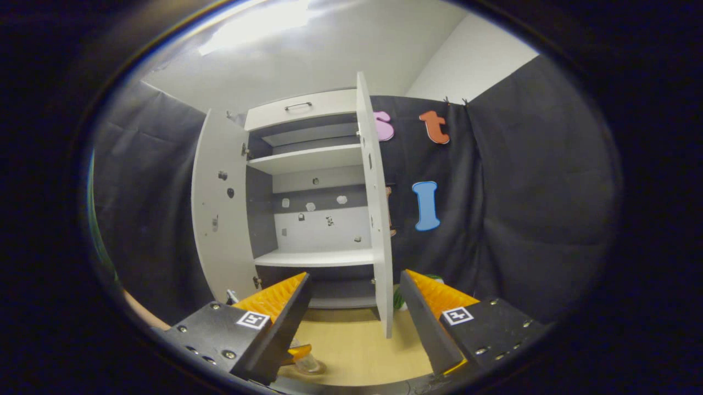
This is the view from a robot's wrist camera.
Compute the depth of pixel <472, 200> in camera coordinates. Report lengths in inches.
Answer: 37.0 in
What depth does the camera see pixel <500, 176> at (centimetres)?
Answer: 78.9 cm
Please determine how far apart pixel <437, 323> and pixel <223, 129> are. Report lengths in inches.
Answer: 27.7 in
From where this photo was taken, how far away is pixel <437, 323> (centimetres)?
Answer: 6.3 cm
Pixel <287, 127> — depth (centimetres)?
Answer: 65.5 cm
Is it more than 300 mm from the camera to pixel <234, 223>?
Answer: yes
